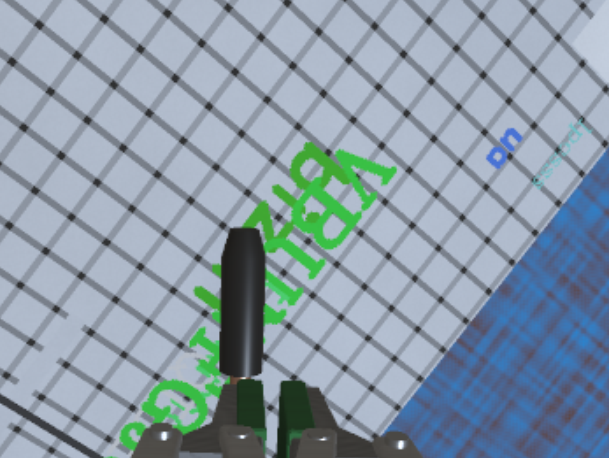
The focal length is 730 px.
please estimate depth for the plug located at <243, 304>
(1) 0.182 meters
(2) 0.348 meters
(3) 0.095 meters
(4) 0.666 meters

(1) 0.182 meters

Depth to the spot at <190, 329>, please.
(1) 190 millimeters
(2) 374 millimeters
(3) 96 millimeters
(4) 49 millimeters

(1) 190 millimeters

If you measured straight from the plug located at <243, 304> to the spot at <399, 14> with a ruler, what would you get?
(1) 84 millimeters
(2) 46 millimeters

(1) 84 millimeters

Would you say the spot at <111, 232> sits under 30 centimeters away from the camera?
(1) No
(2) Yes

(2) Yes

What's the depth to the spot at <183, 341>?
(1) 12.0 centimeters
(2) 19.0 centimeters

(2) 19.0 centimeters

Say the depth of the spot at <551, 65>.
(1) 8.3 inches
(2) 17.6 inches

(1) 8.3 inches

